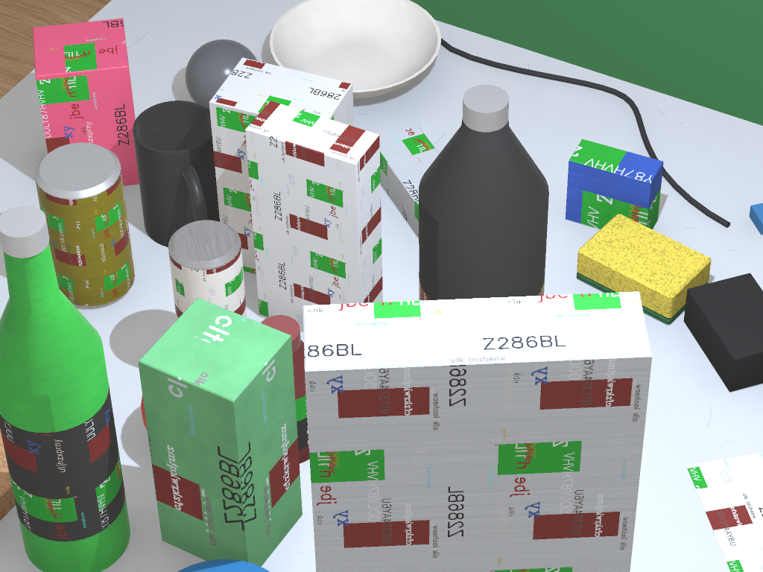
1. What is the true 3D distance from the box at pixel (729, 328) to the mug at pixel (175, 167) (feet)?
Best guess: 1.5 feet.
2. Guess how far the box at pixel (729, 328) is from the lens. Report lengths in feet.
The depth is 5.2 feet.
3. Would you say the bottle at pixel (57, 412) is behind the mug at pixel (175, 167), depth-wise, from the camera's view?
No
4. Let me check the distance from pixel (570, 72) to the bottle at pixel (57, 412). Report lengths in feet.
Just about 2.3 feet.
